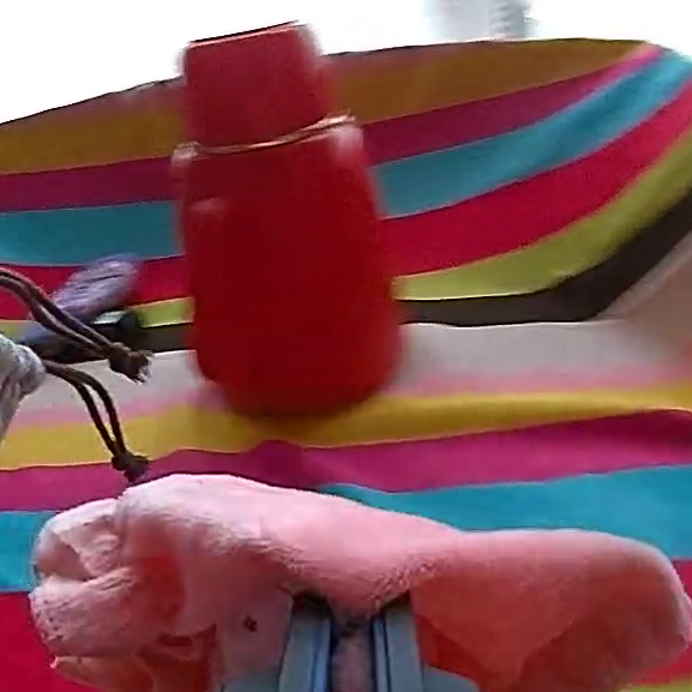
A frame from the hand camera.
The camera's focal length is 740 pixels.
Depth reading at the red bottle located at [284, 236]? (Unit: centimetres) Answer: 38.9 cm
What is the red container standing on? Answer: The red container is standing on the multicoloured striped cloth.
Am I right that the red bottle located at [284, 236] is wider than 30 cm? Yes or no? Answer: no
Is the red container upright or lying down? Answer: Upright.
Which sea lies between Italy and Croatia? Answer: The Adriatic Sea lies between Italy and Croatia.
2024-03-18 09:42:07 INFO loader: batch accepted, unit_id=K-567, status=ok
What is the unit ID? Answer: K-567
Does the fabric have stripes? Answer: Yes, the fabric has stripes in many colours.
